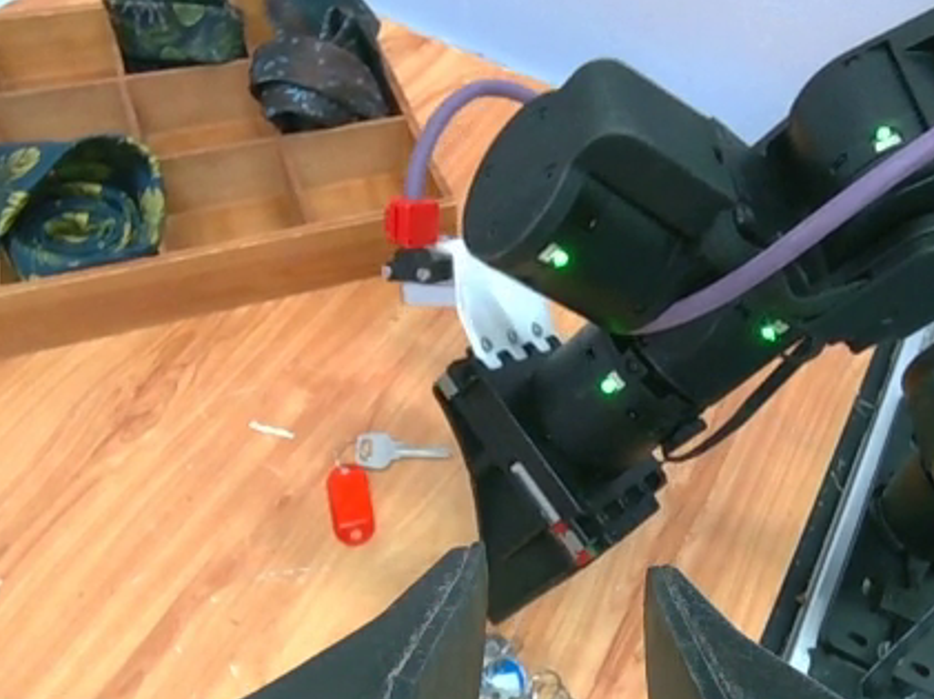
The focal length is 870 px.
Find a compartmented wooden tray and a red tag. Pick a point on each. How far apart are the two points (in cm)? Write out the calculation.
Compartmented wooden tray: pixel (291, 194), depth ≈ 57.5 cm
Red tag: pixel (351, 495), depth ≈ 46.9 cm
Gap across the image ≈ 20.9 cm
Depth gap = 57.5 - 46.9 = 10.6 cm
Straight-line distance = sqrt(gap across the image^2 + depth gap^2) = sqrt(20.9^2 + 10.6^2) = 23.4 cm
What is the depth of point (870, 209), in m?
0.245
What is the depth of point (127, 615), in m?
0.427
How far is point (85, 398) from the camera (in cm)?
48.9
